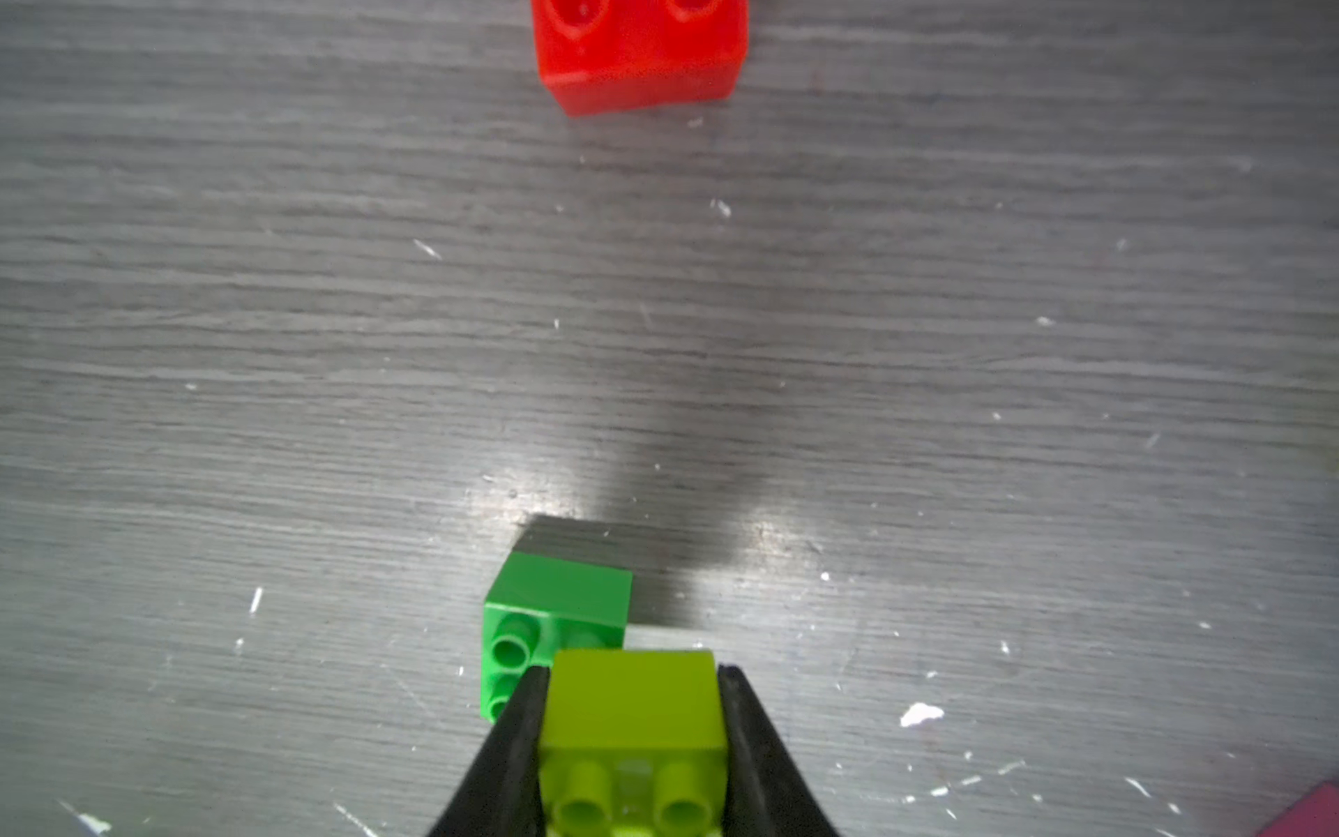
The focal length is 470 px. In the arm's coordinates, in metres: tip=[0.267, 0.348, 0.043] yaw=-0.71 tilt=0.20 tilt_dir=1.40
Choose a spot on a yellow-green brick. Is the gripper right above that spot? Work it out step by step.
Yellow-green brick: at (629, 718)
Spot straight below the gripper: (650, 689)
Offset right in the picture ~ -0.001 m
Offset up in the picture ~ 0.009 m (as if seen from straight overhead; perspective puts the point's pixel below the landing spot)
Picture right, in the arm's axes = (cos(yaw), sin(yaw)) = (cos(-0.71), sin(-0.71)) = (0.758, -0.652)
Picture up, in the arm's axes = (-sin(yaw), cos(yaw)) = (0.652, 0.758)
Move = offset right * picture right + offset up * picture up = -0.001 * (0.758, -0.652) + 0.009 * (0.652, 0.758) = (0.005, 0.007) m
Goal = tip + move = (0.267, 0.348) + (0.005, 0.007) = (0.272, 0.355) m
Distance to move = sqrt(0.005**2 + 0.007**2) = 0.009 m
Lined up (within 0.02 m)? 0.009 < 0.02, so yes
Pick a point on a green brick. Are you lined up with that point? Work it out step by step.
Green brick: at (555, 616)
Spot straight below the gripper: (650, 689)
Offset right in the picture ~ -0.021 m
Offset up in the picture ~ 0.009 m
Picture right, in the arm's axes = (cos(yaw), sin(yaw)) = (cos(-0.71), sin(-0.71)) = (0.758, -0.652)
Picture up, in the arm's axes = (-sin(yaw), cos(yaw)) = (0.652, 0.758)
Move = offset right * picture right + offset up * picture up = -0.021 * (0.758, -0.652) + 0.009 * (0.652, 0.758) = (-0.010, 0.021) m
Goal = tip + move = (0.267, 0.348) + (-0.010, 0.021) = (0.257, 0.369) m
Distance to move = sqrt((-0.010)**2 + 0.021**2) = 0.023 m
Lined up (within 0.02 m)? 0.023 >= 0.02, so no
